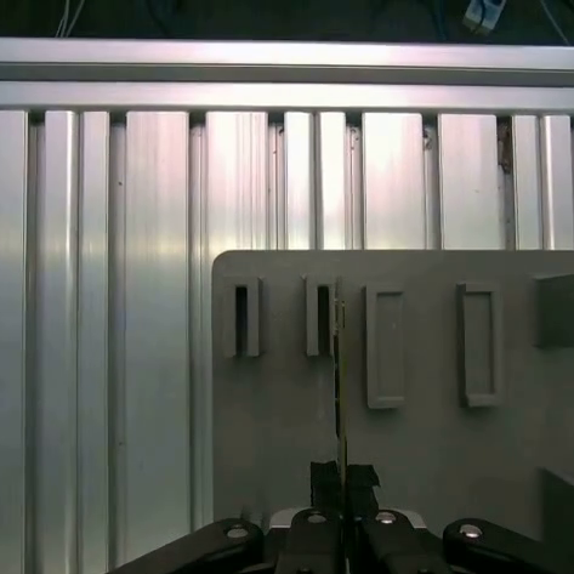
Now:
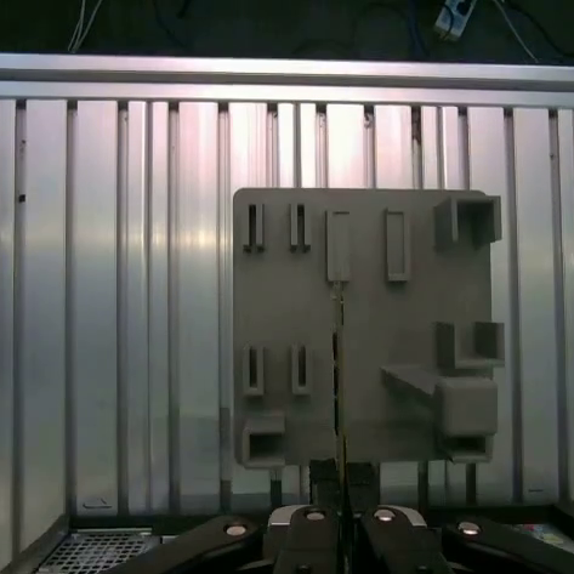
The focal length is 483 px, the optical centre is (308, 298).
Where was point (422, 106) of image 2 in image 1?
[515, 115]
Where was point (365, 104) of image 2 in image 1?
[424, 113]
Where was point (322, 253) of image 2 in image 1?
[357, 356]
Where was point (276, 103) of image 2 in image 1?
[282, 112]
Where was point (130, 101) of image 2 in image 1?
[48, 110]
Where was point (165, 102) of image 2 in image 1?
[105, 112]
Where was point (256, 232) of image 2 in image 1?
[248, 329]
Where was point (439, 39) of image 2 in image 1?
[469, 33]
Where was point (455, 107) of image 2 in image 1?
[567, 116]
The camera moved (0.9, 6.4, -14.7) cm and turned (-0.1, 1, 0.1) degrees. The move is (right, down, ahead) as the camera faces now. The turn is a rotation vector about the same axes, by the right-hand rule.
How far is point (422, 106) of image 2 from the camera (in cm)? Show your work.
In image 1: (515, 115)
Lens distortion: small
With the camera's turn undone = (515, 115) rotated by (0.1, -1, -0.1) degrees = (505, 115)
Parallax in x = 505 − 422 = 83 px
Pixels from centre = 505 − 308 = 197 px
Depth = (focal length × move right − pixels from centre × move ahead) / parallax = (483 × 0.9 − 197 × (-14.7)) / 83 = (434.7 − (-2895.9)) / 83 = 3330.6 / 83 = 40.1 cm
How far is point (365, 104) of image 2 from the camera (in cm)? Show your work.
In image 1: (424, 113)
Lens distortion: small
With the camera's turn undone = (424, 113) rotated by (0.1, -1, -0.1) degrees = (415, 113)
Parallax in x = 415 − 365 = 50 px
Pixels from centre = 415 − 308 = 107 px
Depth = (focal length × move right − pixels from centre × move ahead) / parallax = (483 × 0.9 − 107 × (-14.7)) / 50 = (434.7 − (-1572.9)) / 50 = 2007.6 / 50 = 40.2 cm
